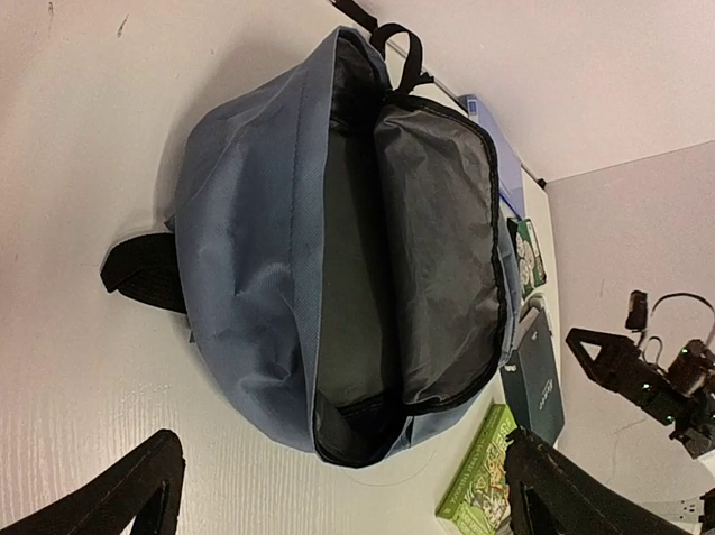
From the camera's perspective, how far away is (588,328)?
31.51 inches

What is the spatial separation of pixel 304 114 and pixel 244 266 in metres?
0.089

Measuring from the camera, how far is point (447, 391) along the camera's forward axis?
32.5cm

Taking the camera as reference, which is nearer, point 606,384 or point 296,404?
point 296,404

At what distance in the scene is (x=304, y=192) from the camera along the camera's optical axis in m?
0.179

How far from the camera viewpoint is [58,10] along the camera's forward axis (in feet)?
0.580

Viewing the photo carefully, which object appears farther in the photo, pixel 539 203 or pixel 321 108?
pixel 539 203

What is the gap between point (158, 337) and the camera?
0.222 metres

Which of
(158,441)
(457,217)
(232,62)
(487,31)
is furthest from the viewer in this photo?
(487,31)

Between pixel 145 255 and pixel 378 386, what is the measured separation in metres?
0.221

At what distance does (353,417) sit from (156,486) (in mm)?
241

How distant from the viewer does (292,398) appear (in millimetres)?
230

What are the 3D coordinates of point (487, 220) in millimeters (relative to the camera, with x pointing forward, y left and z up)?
(386, -138, 49)

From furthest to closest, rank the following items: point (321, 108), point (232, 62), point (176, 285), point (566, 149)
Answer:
point (566, 149), point (232, 62), point (176, 285), point (321, 108)

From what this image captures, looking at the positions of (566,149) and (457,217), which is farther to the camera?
(566,149)

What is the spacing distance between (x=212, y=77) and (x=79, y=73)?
0.112 meters

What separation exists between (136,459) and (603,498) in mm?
103

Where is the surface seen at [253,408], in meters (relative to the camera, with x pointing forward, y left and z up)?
(0.228, 0.067, -0.091)

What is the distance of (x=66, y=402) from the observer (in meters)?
0.171

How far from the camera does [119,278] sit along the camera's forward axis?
0.661 feet

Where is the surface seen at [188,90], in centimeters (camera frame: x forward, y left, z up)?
(25.7, 13.2, 13.9)

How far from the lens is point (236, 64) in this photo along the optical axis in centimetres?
29.1

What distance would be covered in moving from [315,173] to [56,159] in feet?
0.563
